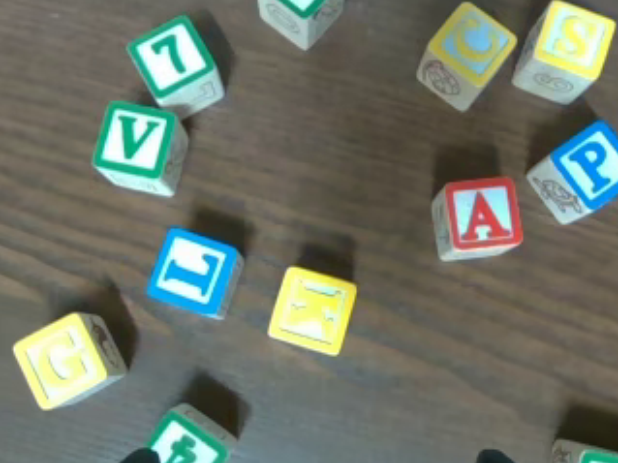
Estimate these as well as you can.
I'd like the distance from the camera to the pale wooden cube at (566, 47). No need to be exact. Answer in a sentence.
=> The camera is separated from the pale wooden cube at (566, 47) by 272 mm.
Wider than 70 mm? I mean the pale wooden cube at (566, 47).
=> no
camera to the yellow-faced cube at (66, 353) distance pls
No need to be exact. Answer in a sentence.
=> Seen from the camera, the yellow-faced cube at (66, 353) lies at a depth of 254 mm.
